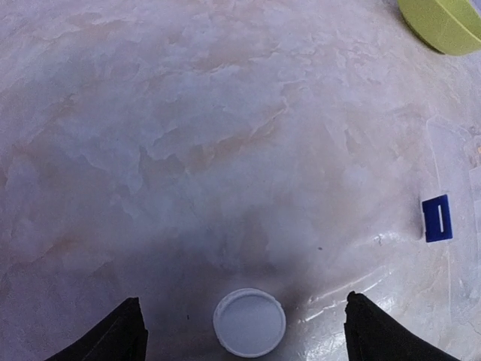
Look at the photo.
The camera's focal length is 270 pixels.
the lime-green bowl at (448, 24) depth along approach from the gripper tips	0.119 m
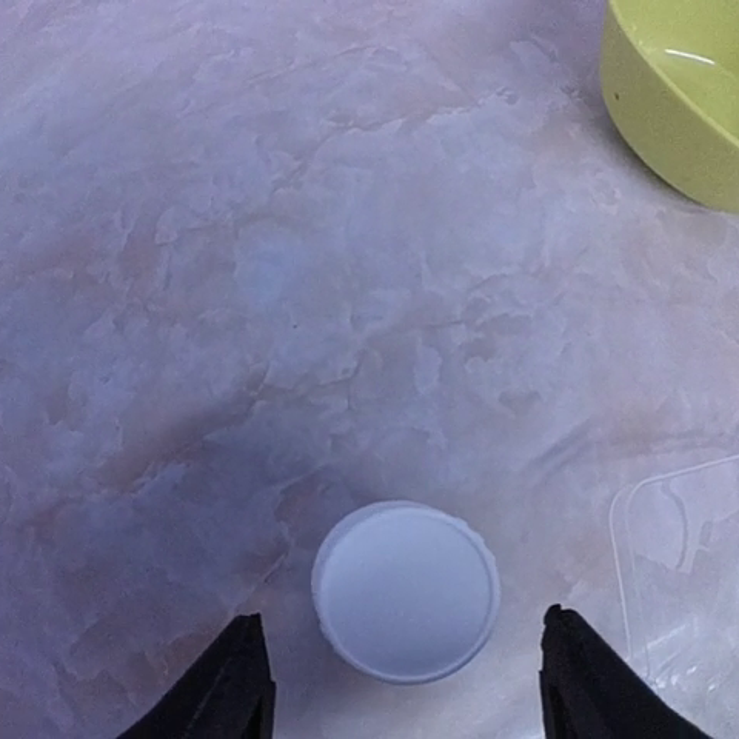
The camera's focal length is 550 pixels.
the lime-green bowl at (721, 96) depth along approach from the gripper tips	0.152 m
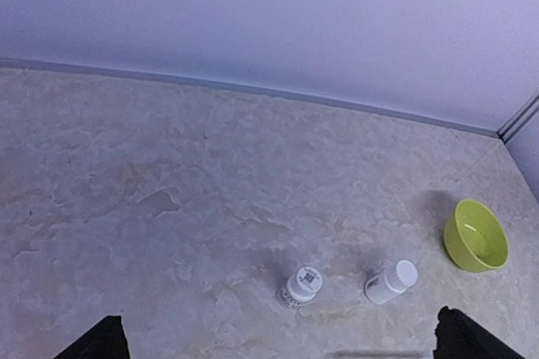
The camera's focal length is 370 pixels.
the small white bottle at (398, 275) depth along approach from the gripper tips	0.192 m
